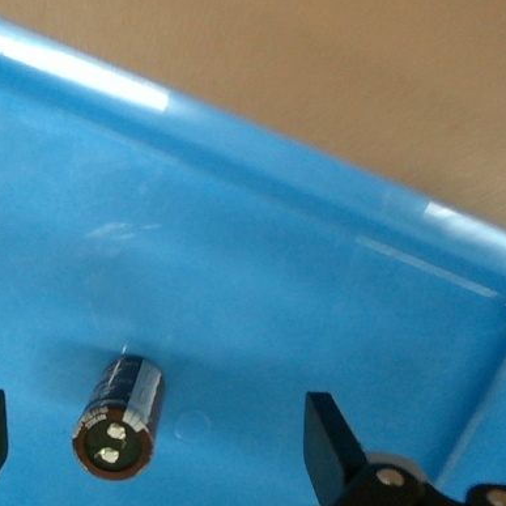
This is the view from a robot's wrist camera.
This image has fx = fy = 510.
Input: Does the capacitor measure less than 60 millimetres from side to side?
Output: Yep
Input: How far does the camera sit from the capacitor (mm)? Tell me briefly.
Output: Estimated at 185 millimetres.
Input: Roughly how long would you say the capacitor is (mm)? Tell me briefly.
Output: 52 millimetres end to end.
